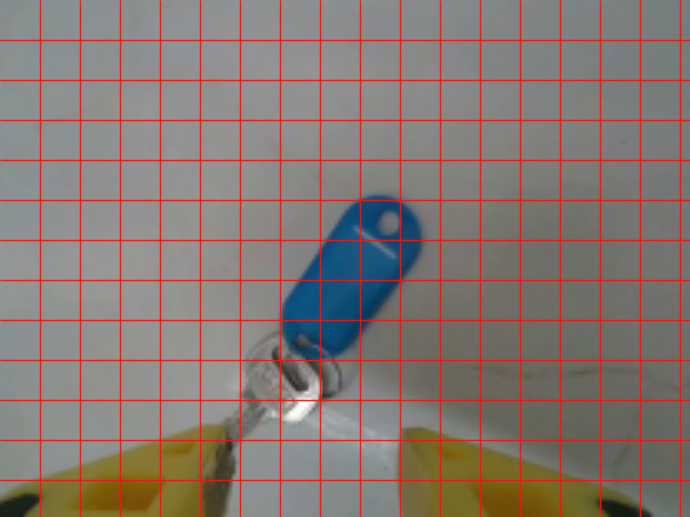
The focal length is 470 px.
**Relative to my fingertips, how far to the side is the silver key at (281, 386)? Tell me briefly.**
Roughly 1.0 centimeters to the left.

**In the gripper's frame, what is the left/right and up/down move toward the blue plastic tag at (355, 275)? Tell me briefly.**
Shift 1.0 centimeters to the right and 2.0 centimeters up.

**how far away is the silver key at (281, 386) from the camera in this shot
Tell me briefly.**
The camera is 13.4 centimeters from the silver key at (281, 386).

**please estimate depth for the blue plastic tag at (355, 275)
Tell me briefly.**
Close to 12.0 centimeters.

